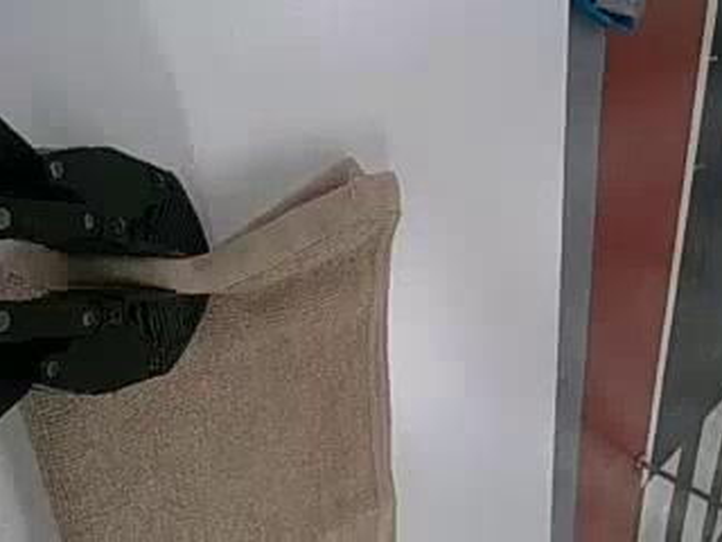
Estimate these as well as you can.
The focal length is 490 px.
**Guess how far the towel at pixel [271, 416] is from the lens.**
~244 mm

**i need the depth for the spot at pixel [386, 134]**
~241 mm

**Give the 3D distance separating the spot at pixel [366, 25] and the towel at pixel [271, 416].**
~191 mm

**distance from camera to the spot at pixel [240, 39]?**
~189 mm

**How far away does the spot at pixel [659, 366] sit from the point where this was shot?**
~2753 mm

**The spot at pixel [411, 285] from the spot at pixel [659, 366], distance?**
~3040 mm

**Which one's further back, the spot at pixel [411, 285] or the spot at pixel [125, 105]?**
The spot at pixel [411, 285]

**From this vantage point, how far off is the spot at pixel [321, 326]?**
~246 mm

